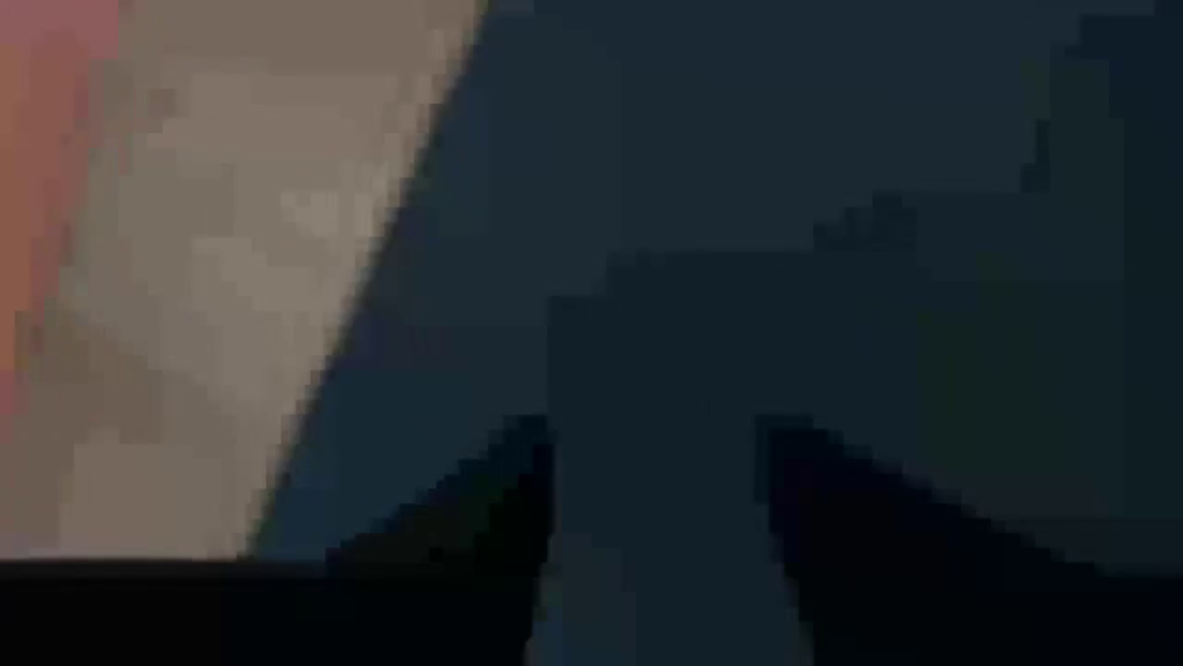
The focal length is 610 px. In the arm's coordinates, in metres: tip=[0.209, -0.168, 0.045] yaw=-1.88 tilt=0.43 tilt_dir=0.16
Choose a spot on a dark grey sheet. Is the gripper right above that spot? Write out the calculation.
Dark grey sheet: pixel (888, 278)
Where the gripper would land: (674, 410)
Gap right in the picture: about 0.050 m
Gap up in the picture: about 0.033 m
Picture right, in the arm's axes = (cos(yaw), sin(yaw)) = (cos(-1.88), sin(-1.88)) = (-0.304, -0.953)
Picture up, in the arm's axes = (-sin(yaw), cos(yaw)) = (0.953, -0.304)
Move = gap right * picture right + gap up * picture up = 0.050 * (-0.304, -0.953) + 0.033 * (0.953, -0.304) = (0.016, -0.058) m
Goal = tip + move = (0.209, -0.168) + (0.016, -0.058) = (0.225, -0.226) m
Distance to move = sqrt(0.016^2 + (-0.058)^2) = 0.060 m
Lined up (within 0.02 m)? 0.060 >= 0.02, so no
